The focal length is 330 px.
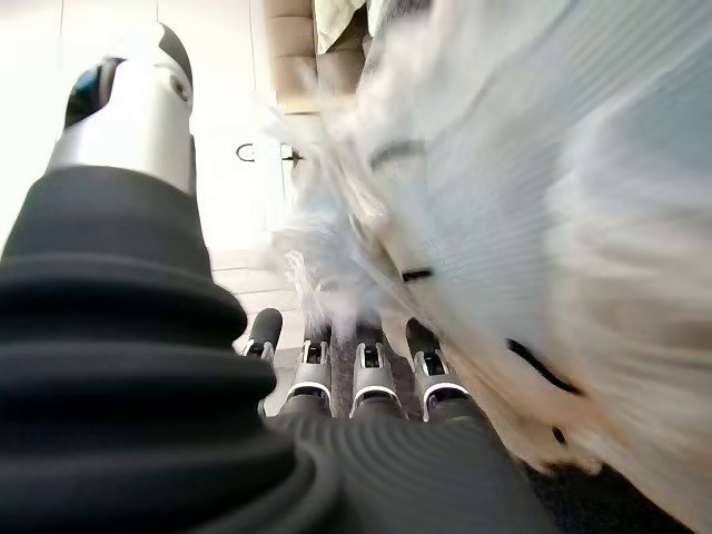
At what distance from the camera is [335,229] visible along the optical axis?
0.452ft

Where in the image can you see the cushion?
[555, 221]
